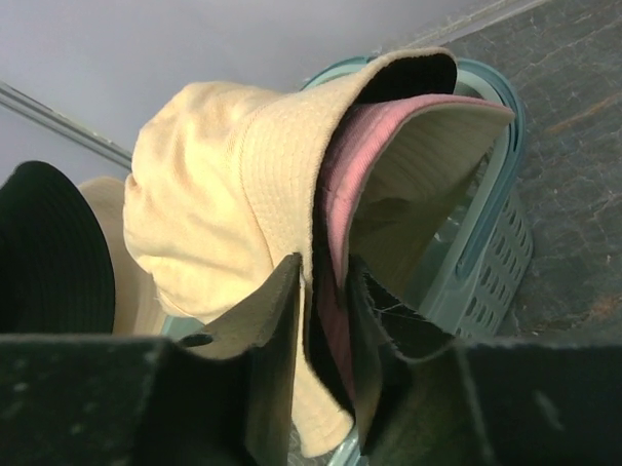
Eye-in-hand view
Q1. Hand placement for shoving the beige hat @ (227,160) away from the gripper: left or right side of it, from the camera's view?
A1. right

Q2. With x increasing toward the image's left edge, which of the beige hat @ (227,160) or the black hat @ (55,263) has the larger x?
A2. the black hat

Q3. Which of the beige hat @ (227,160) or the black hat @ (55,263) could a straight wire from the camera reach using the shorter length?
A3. the beige hat

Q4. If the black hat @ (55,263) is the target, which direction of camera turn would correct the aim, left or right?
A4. left

